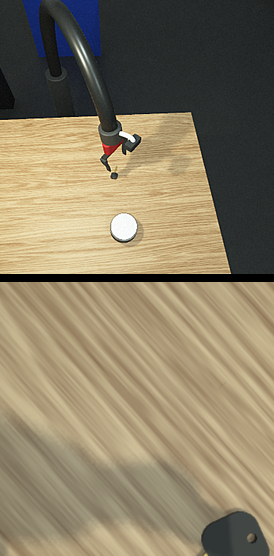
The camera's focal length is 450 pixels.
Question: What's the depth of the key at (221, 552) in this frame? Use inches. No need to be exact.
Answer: Somewhere near 7 in.

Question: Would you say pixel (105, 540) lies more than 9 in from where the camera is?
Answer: no

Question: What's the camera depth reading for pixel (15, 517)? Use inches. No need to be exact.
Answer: The depth is 7 in.

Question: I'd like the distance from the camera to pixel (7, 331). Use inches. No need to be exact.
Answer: Its depth is about 7 in.

